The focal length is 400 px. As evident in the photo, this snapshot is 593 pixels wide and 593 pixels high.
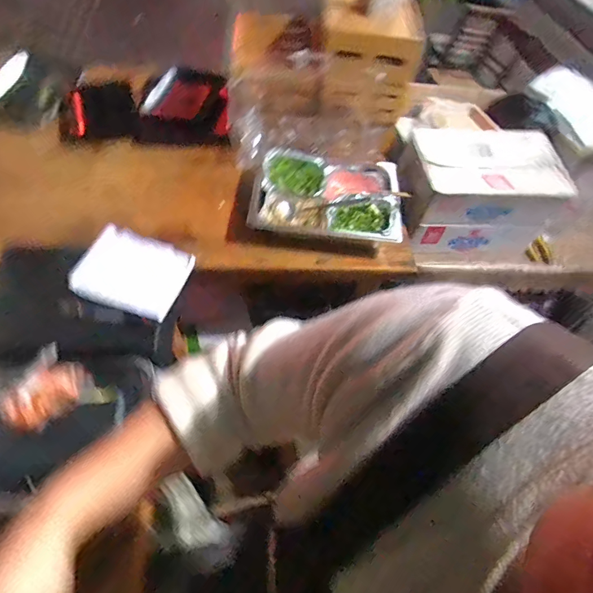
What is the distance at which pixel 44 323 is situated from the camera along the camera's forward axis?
658mm

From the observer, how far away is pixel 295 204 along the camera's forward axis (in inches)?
35.82

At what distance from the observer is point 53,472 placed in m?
0.61

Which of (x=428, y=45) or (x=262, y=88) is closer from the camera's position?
(x=262, y=88)

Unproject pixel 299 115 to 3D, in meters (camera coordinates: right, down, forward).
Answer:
(0.007, -0.439, 0.972)

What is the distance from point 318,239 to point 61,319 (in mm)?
487

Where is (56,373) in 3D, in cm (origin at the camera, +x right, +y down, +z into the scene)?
(-36.3, 11.7, 60.1)

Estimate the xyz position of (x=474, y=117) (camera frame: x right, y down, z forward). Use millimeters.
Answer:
(526, -529, 1173)

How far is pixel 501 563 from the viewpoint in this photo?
0.17m

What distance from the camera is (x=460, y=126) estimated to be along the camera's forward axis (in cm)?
117.1

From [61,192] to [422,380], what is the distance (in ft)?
3.26

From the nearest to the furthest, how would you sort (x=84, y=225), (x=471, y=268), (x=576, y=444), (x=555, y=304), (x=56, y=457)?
(x=576, y=444), (x=56, y=457), (x=84, y=225), (x=471, y=268), (x=555, y=304)

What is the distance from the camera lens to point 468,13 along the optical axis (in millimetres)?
1935

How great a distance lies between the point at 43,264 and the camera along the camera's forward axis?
0.68 m

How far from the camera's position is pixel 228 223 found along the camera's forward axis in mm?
870

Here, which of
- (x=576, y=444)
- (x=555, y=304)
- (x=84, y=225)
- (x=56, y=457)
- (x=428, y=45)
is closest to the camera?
(x=576, y=444)

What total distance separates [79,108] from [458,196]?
94.9cm

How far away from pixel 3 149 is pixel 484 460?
3.908ft

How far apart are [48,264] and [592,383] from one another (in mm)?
758

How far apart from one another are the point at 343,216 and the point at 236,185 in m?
0.26

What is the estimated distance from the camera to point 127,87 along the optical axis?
1086 millimetres

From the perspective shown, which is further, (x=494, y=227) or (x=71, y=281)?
(x=494, y=227)

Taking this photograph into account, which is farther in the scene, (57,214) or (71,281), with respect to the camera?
(57,214)
